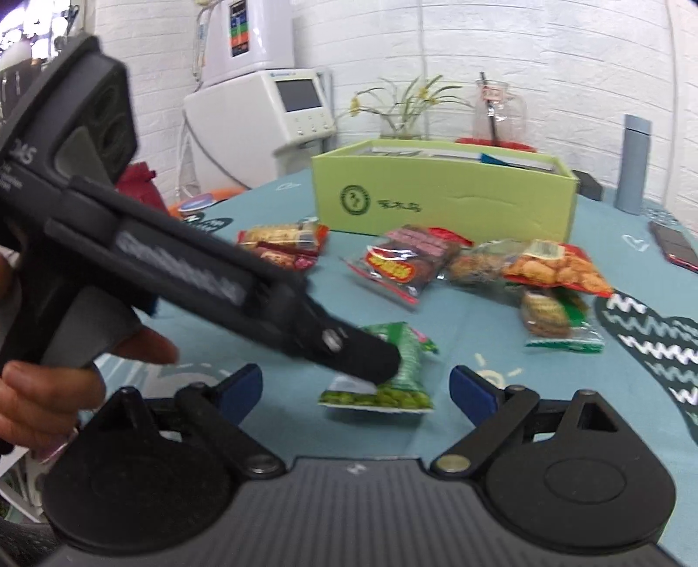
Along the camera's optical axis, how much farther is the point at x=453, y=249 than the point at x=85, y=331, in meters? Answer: Seen from the camera, the point at x=453, y=249 lies further off than the point at x=85, y=331 by about 0.186 meters.
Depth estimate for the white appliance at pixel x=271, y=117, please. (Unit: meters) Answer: In this image, the depth of the white appliance at pixel x=271, y=117 is roughly 0.722 meters.
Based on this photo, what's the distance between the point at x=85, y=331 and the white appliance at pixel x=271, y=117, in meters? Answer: The estimated distance from the white appliance at pixel x=271, y=117 to the point at x=85, y=331 is 0.790 meters.
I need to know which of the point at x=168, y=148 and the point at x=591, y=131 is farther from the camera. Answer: Comparing the point at x=591, y=131 and the point at x=168, y=148, the more distant object is the point at x=168, y=148.
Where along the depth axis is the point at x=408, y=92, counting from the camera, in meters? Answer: In this image, the depth of the point at x=408, y=92 is roughly 0.730 meters.
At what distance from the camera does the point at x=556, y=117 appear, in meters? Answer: The depth of the point at x=556, y=117 is 0.588 meters.
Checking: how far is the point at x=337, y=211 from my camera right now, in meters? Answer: The estimated depth of the point at x=337, y=211 from the camera is 0.364 meters.
